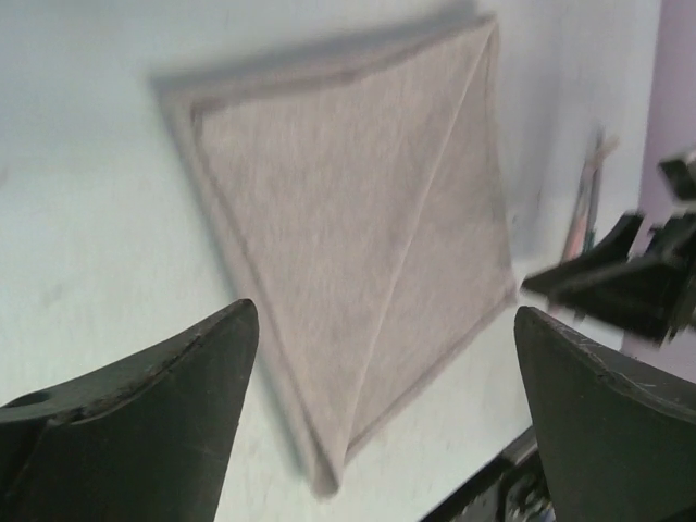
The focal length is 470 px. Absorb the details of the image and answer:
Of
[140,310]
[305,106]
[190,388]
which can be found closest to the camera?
[190,388]

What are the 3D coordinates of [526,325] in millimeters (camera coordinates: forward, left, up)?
(132, -52, -19)

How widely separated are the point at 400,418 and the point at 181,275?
0.21 m

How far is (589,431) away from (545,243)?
0.42 m

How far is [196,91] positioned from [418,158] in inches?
6.23

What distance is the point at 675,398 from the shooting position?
7.1 centimetres

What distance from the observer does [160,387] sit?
0.09 meters

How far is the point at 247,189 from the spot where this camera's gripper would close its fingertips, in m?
0.12

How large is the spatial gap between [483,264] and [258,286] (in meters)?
0.22

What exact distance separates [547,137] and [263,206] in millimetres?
321

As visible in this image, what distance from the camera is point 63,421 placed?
0.07m

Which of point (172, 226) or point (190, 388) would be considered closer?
point (190, 388)

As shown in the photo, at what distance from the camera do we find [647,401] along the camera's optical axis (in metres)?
0.07

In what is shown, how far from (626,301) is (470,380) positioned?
0.16 meters

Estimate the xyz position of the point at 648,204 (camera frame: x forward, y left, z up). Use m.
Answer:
(0.673, -0.460, 0.086)

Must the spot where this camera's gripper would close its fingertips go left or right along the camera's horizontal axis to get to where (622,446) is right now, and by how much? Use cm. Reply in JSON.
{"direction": "right", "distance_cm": 3.6}

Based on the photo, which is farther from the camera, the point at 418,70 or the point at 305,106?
the point at 418,70

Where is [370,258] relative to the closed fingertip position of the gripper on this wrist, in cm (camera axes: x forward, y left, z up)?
(15.9, -0.3, 2.0)

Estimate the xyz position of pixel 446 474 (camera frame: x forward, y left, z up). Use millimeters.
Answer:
(419, -91, -196)

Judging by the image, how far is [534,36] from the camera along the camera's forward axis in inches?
15.62

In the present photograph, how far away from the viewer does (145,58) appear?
0.20 meters

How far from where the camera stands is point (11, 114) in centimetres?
17.8

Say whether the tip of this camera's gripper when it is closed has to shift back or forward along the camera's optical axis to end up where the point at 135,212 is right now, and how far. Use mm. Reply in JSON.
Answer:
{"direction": "forward", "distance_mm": 61}

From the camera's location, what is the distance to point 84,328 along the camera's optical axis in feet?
0.67

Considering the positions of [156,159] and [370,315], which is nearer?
[156,159]

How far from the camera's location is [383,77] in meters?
0.29

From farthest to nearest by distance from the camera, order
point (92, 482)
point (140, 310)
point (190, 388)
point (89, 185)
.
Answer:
point (140, 310) → point (89, 185) → point (190, 388) → point (92, 482)
